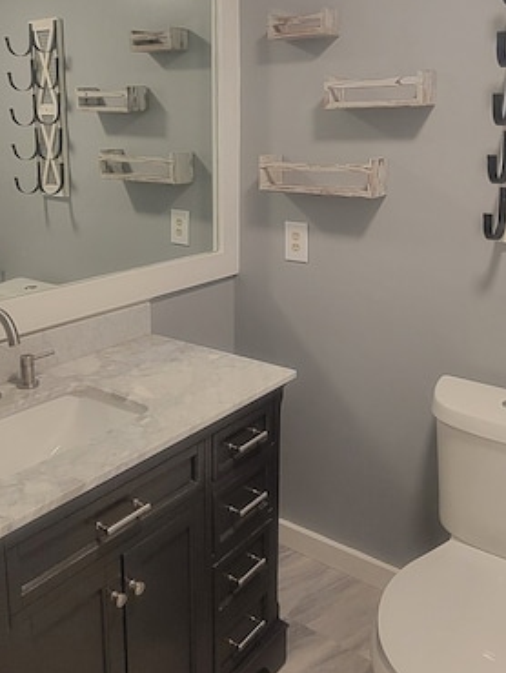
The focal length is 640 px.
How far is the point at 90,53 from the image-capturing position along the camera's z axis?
1915 millimetres

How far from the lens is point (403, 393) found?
212 cm

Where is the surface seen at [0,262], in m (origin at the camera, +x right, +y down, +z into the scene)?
(-0.70, -0.22, 1.80)

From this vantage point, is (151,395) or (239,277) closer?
(151,395)

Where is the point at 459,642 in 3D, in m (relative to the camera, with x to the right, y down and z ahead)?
(0.47, 0.68, 1.53)

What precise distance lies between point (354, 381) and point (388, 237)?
0.52 m

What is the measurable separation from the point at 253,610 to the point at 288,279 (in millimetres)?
1050

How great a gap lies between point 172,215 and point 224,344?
554 mm

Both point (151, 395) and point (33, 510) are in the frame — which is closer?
point (33, 510)

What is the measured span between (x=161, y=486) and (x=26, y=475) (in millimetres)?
300

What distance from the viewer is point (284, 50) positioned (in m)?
2.06

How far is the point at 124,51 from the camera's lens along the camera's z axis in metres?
1.98

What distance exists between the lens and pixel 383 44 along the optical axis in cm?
185

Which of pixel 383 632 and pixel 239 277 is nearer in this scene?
pixel 383 632

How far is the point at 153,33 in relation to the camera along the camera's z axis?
2.00m

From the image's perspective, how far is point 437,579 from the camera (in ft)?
5.66

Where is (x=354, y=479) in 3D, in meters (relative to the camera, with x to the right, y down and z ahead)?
(0.36, 0.49, 2.33)

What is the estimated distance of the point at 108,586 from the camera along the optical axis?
1.38 metres

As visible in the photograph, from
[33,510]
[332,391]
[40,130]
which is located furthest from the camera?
[332,391]

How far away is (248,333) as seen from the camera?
97.5 inches

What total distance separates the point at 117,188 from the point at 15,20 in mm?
575

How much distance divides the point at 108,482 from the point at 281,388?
1.85ft

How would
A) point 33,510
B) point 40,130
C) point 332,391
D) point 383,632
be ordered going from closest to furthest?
1. point 33,510
2. point 383,632
3. point 40,130
4. point 332,391
